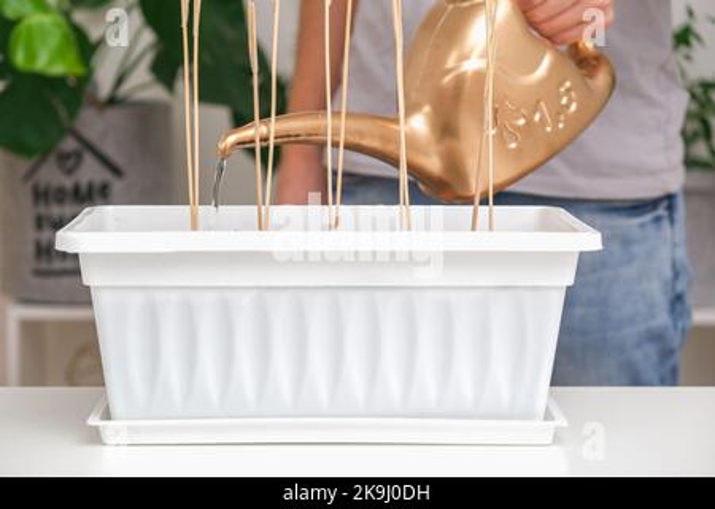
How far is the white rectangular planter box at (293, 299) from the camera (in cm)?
135.6
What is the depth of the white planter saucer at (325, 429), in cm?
136.5
